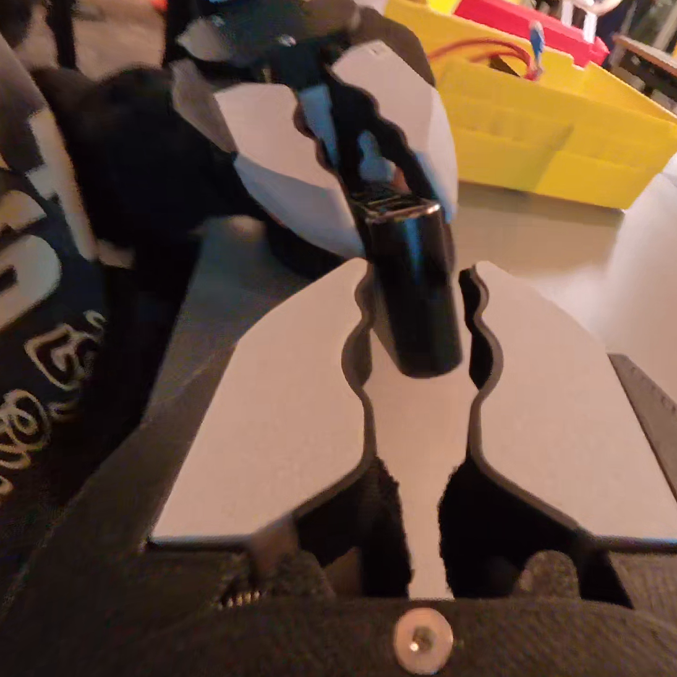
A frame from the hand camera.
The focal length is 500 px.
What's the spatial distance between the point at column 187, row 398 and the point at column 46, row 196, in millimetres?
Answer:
around 201 millimetres
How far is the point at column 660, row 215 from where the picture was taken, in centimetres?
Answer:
around 52 centimetres
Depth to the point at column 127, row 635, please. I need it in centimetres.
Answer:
around 6 centimetres
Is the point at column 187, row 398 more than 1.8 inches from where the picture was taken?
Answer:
yes
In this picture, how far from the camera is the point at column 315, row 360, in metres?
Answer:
around 0.09 metres
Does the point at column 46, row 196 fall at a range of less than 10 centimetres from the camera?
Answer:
no
